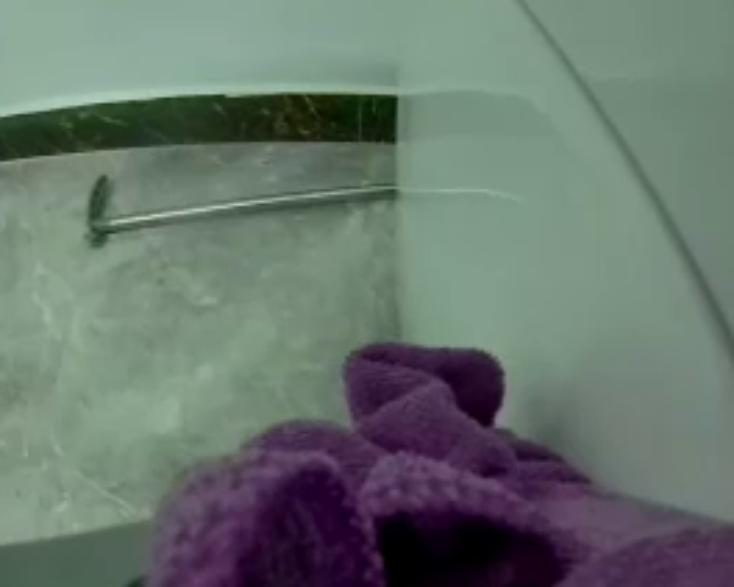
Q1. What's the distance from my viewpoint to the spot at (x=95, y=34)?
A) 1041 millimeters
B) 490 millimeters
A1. B

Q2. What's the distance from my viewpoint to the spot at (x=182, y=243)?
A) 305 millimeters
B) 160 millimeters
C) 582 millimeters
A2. C

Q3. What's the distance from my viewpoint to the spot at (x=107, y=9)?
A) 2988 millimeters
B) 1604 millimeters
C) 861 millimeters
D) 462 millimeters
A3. D

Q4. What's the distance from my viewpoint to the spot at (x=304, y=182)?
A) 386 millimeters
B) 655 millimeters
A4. B

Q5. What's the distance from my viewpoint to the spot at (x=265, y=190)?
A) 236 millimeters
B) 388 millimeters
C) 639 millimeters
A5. C

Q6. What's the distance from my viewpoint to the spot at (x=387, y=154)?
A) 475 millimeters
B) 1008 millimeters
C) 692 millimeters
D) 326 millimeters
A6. C

